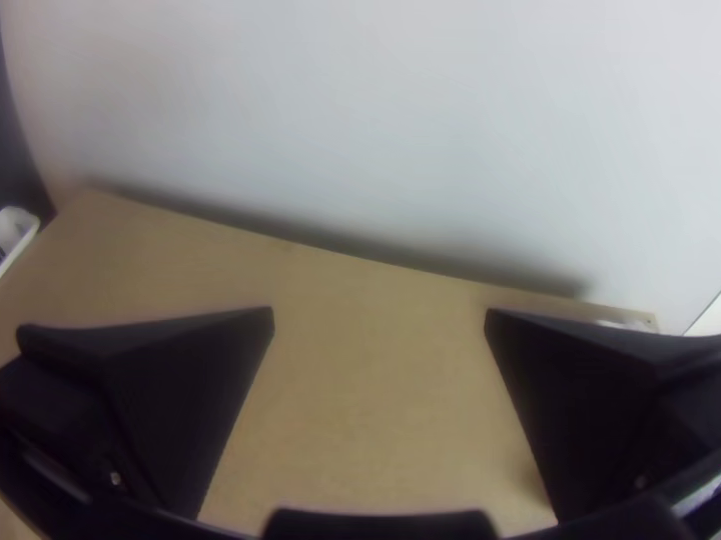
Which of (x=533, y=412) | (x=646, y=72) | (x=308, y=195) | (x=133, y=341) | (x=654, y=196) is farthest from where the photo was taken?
(x=308, y=195)

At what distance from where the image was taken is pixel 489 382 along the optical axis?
365 mm

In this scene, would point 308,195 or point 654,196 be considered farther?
point 308,195

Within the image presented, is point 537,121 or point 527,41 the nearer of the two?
point 527,41

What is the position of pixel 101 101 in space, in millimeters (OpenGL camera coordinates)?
(-638, 376, -577)

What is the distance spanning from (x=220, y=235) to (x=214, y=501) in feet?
1.311

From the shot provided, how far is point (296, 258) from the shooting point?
49.8cm

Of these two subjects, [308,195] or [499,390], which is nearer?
[499,390]

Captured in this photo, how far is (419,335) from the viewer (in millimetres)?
412

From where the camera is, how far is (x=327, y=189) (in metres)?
0.576

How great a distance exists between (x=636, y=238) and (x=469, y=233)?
12.20 inches

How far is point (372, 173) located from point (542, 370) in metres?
0.488

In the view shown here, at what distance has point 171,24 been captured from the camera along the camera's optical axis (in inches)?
16.28

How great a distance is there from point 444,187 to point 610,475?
0.498 meters

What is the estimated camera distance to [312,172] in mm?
559

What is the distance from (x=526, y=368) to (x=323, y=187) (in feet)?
1.743

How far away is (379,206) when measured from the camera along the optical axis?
57.1 cm

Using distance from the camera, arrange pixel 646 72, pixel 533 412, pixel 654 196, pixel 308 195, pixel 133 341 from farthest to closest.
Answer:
pixel 308 195 > pixel 654 196 > pixel 646 72 > pixel 533 412 > pixel 133 341

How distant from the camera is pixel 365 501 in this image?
280 millimetres

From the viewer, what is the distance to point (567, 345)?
6.4 cm

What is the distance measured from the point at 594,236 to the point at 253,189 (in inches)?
24.58

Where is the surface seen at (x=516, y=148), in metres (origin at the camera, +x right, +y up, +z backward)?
(0.218, 0.167, -0.424)

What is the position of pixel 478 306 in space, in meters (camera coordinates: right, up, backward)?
(0.156, -0.051, -0.441)
